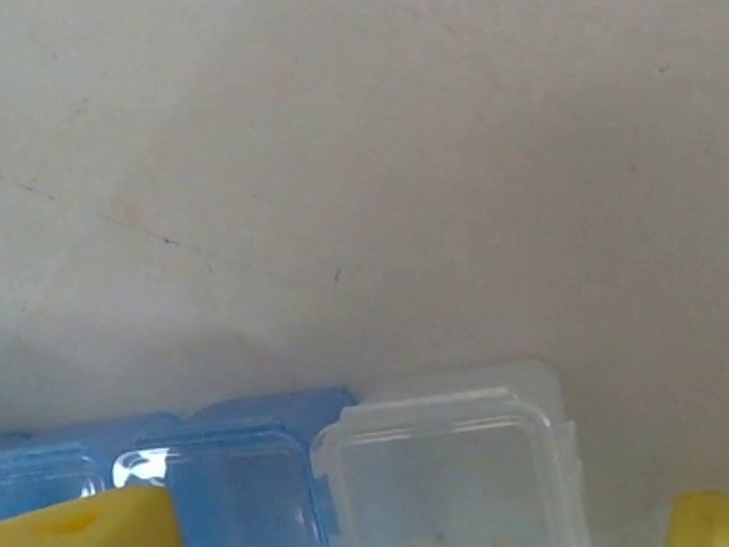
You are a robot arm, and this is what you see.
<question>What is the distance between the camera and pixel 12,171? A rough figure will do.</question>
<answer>~12 cm.</answer>
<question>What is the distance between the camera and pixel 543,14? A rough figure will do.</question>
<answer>~9 cm.</answer>
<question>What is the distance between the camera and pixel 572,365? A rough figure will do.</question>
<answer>~10 cm.</answer>
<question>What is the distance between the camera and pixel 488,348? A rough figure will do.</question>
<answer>~10 cm.</answer>
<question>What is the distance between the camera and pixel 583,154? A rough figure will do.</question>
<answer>~10 cm.</answer>
